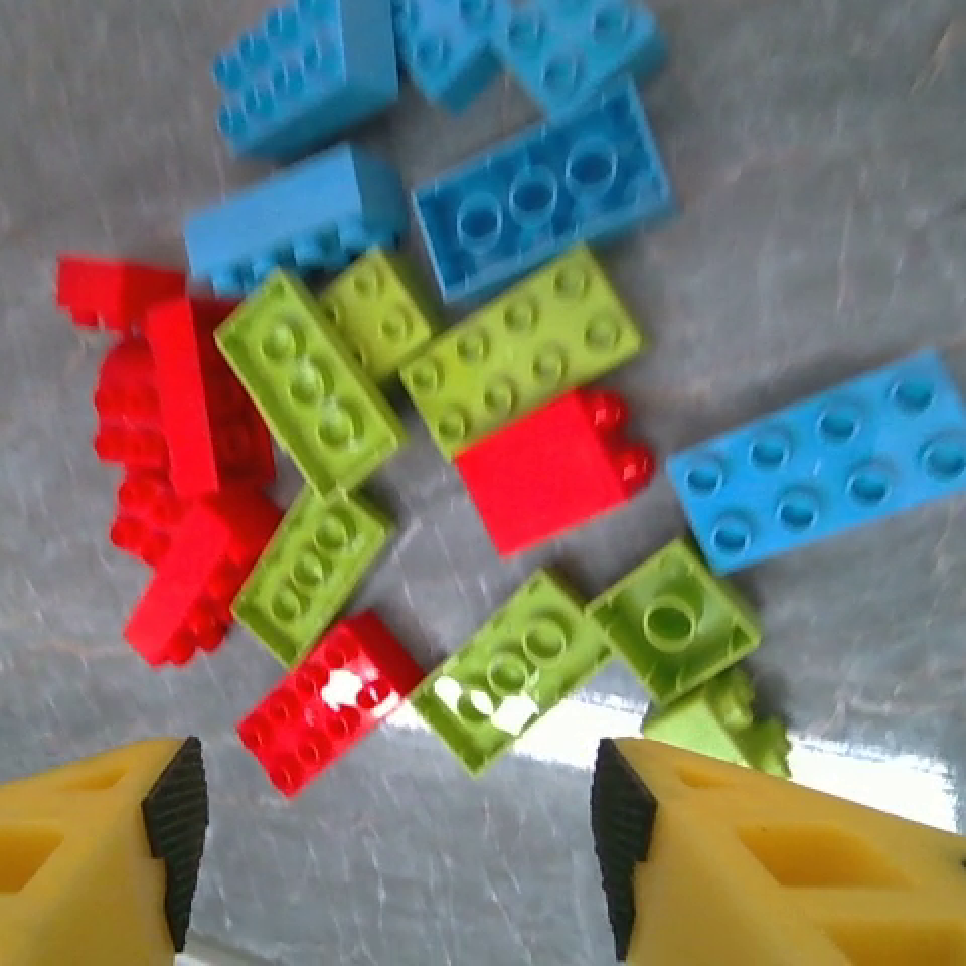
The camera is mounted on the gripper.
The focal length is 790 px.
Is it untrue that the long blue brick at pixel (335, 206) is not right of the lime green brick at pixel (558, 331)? no
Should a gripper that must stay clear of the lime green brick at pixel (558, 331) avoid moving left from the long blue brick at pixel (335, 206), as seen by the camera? no
